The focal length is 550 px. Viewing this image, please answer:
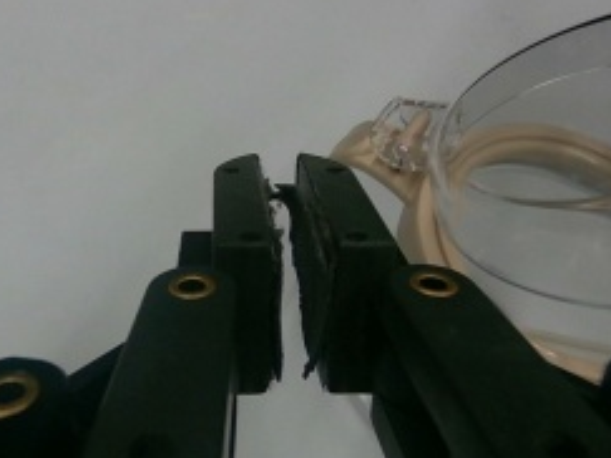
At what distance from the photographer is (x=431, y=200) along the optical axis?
141mm

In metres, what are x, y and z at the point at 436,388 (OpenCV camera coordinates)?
(0.015, 0.018, 0.065)

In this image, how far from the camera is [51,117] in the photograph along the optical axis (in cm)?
25.4

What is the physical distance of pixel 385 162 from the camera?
0.495 ft

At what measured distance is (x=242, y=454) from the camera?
19.3cm

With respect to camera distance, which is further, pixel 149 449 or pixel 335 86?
pixel 335 86

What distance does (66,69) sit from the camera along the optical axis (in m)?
0.272

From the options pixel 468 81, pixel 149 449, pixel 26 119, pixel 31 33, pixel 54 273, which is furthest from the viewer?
pixel 468 81

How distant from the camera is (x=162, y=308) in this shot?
0.071 meters

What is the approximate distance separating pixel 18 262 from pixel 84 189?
0.142ft

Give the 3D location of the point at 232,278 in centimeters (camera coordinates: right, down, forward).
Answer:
(-1.1, 0.8, 8.4)

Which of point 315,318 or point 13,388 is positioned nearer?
point 13,388

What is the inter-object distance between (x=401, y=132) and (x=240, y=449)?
122 millimetres

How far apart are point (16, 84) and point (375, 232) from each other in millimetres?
247

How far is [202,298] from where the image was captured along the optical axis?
0.074 metres

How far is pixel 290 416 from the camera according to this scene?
0.203 metres

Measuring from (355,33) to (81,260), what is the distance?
0.675 ft

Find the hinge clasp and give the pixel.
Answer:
(406, 124)
